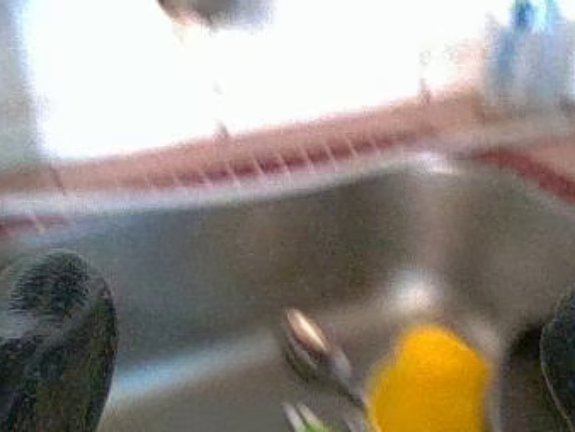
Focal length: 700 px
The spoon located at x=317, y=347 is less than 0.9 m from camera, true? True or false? true
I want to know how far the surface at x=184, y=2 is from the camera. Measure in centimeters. Depth: 44.7 cm.
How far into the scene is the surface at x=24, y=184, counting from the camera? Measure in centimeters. It's 45.6 cm away.
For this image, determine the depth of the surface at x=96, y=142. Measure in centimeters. It's 49.9 cm away.
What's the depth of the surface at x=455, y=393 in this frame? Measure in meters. About 0.398 m.
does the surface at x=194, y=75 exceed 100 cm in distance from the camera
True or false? false
